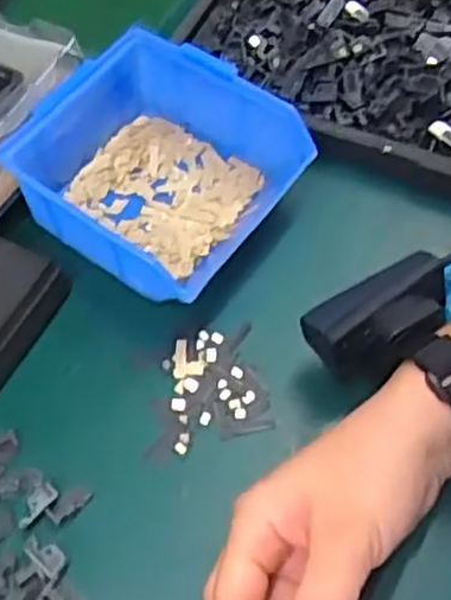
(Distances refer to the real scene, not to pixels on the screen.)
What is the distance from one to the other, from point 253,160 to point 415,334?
166mm

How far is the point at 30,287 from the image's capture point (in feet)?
1.38

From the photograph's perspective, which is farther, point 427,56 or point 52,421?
point 427,56

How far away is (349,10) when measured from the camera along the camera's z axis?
1.687 feet

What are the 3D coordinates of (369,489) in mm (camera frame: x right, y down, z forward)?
(57, 74, 326)

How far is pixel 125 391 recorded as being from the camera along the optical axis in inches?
16.59

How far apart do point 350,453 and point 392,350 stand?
0.174ft

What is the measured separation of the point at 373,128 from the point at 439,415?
198 millimetres

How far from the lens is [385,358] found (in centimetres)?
36.7

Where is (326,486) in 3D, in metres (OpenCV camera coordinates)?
(0.040, 0.073, 0.327)

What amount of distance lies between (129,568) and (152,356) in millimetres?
106

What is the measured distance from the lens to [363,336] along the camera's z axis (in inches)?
14.40

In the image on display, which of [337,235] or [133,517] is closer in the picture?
[133,517]

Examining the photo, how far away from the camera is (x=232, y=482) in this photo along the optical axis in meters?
0.40

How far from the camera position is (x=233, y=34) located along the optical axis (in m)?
0.51

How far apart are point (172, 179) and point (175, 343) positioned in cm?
10.6

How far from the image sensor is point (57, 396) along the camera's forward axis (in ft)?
1.37

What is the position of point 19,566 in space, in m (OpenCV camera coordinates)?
(-0.094, 0.120, 0.378)

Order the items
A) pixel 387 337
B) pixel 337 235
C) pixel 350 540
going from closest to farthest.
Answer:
pixel 350 540
pixel 387 337
pixel 337 235

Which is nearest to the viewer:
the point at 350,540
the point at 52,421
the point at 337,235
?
the point at 350,540

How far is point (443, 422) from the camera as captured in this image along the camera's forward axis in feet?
1.12

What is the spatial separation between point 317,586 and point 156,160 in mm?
269
